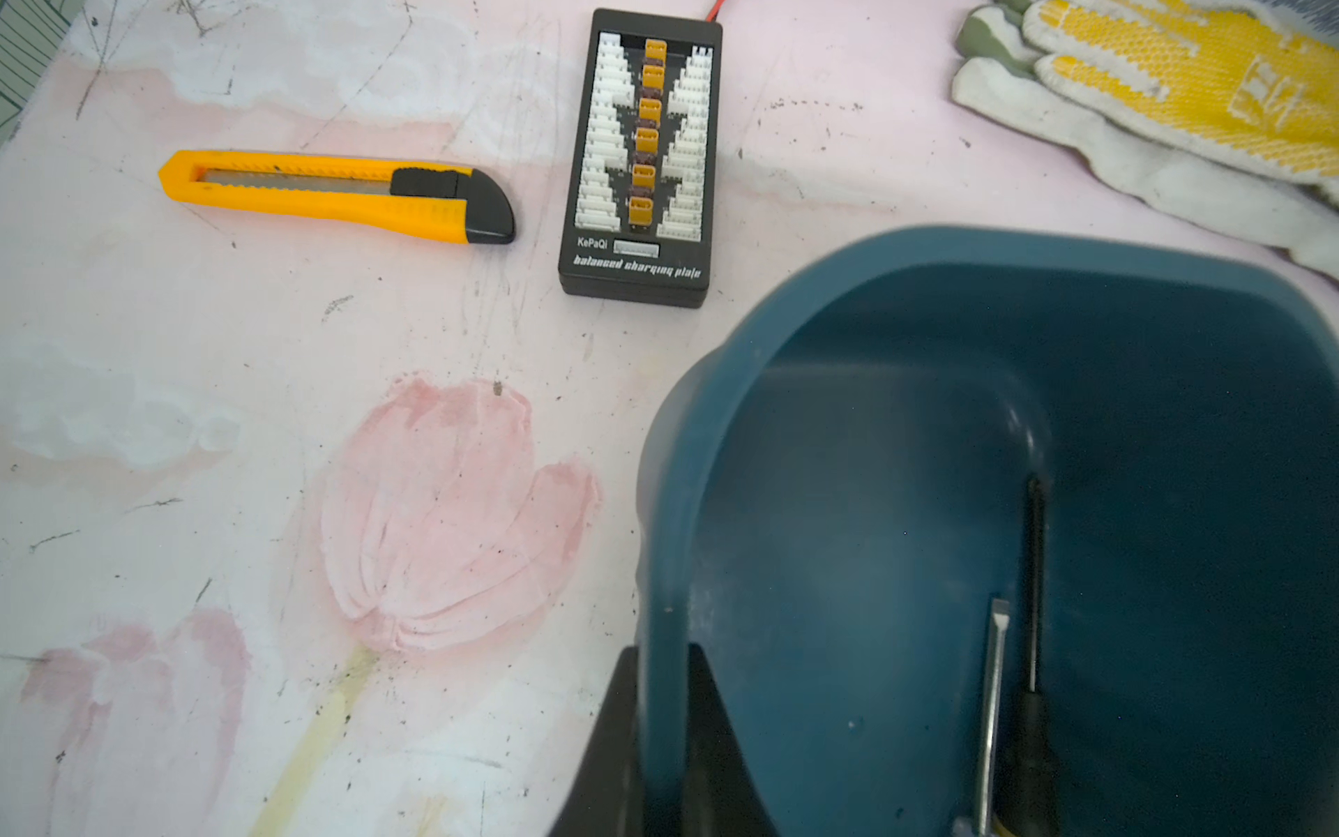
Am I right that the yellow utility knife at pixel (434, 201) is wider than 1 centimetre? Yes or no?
Yes.

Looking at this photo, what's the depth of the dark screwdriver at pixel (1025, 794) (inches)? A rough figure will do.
Around 6 inches.

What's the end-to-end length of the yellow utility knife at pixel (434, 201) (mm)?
Around 162 millimetres.

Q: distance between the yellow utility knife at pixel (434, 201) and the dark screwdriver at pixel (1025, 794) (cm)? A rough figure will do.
Around 31 centimetres.

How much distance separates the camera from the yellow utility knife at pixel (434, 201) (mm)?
Around 212 millimetres.

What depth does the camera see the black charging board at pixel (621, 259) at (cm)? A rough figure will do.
Around 21 centimetres.

